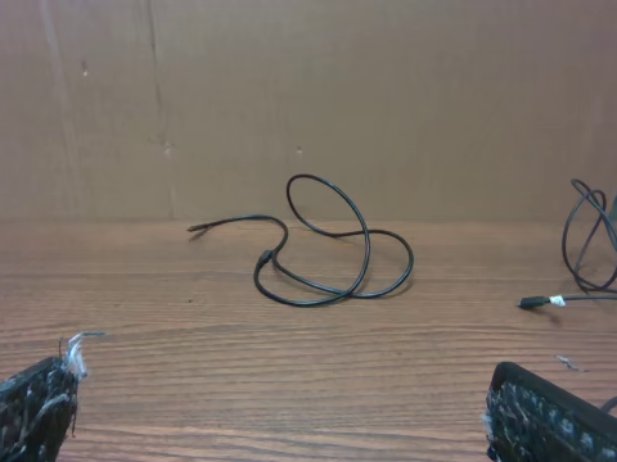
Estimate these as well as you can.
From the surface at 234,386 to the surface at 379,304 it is 0.176 metres.
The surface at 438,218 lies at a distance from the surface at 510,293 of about 0.199 metres.
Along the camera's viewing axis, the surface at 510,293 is 0.460 metres out.
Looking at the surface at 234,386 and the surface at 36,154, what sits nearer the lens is the surface at 234,386.
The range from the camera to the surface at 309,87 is 0.559 metres.
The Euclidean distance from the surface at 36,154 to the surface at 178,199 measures 0.215 metres.
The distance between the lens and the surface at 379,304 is 0.437 metres.
